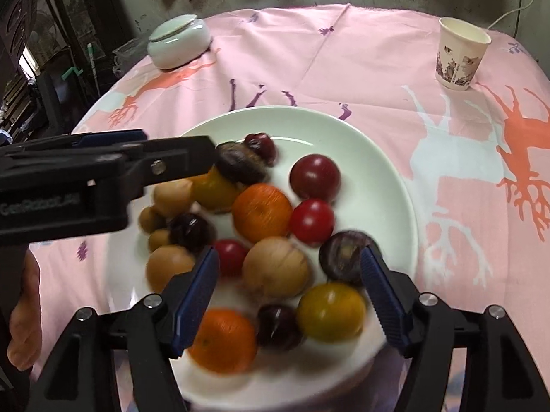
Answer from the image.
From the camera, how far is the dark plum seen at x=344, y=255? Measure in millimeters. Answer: 155
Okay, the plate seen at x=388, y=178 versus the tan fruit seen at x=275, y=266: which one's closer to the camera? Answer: tan fruit
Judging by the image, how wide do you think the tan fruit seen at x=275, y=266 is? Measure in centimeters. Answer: 4.4
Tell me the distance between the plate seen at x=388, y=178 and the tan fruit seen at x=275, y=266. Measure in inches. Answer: 4.1
